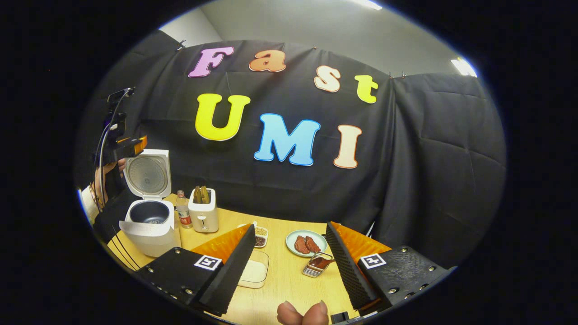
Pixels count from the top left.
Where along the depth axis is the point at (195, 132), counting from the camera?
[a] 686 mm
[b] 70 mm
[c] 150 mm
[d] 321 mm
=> [a]
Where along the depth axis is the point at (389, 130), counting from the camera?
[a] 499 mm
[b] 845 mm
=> [b]
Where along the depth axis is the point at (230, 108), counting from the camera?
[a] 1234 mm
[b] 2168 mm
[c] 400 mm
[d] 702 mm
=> [d]
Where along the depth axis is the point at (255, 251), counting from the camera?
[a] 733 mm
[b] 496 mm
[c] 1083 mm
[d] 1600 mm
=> [b]
